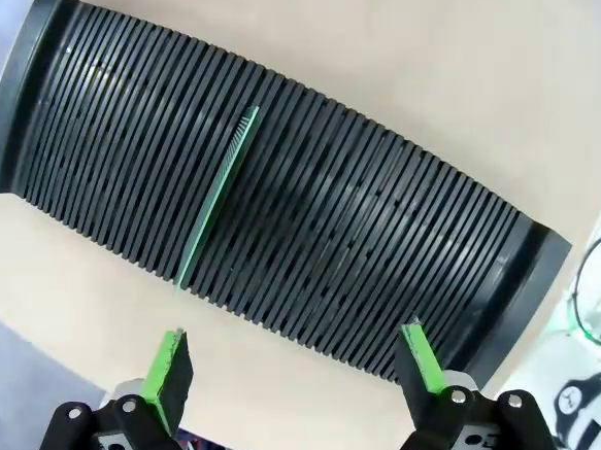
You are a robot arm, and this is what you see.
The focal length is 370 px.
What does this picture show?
A thin green board stands upright in a slot of a black ridged rack on a pale surface, with two green-padded gripper fingers at the bottom of the view.

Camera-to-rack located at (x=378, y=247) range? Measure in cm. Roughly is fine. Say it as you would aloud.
twenty-seven centimetres

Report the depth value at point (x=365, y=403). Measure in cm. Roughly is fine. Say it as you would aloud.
thirty-one centimetres

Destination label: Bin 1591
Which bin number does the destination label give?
The label gives bin 1591.

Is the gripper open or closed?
It is open.

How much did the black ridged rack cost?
The photo can't show that.

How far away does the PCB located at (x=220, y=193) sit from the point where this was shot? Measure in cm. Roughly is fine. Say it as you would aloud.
twenty-six centimetres

